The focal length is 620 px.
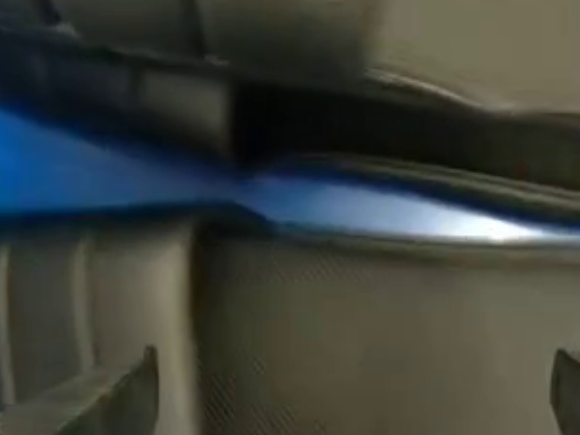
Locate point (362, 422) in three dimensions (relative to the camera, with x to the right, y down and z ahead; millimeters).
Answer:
(21, 59, 174)

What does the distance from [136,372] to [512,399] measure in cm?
12.5

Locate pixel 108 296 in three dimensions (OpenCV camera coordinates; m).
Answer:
(-0.045, 0.019, 0.152)

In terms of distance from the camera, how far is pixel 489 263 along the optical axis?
0.18m

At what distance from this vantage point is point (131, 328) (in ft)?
0.49

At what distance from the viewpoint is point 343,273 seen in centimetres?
17.9

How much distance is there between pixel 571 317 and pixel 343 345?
0.07 m

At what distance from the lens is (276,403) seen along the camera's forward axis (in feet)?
0.55

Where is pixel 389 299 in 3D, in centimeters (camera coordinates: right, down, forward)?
(2.9, 2.4, 18.0)

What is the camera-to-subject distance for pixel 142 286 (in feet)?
0.49

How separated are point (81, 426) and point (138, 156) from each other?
0.469 ft

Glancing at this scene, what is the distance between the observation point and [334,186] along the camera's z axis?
0.20m

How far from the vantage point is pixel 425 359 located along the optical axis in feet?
0.58

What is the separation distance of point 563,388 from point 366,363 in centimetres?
8.1

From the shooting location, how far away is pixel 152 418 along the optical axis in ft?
0.33

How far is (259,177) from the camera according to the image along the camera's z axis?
205mm

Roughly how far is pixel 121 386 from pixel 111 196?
0.427 feet
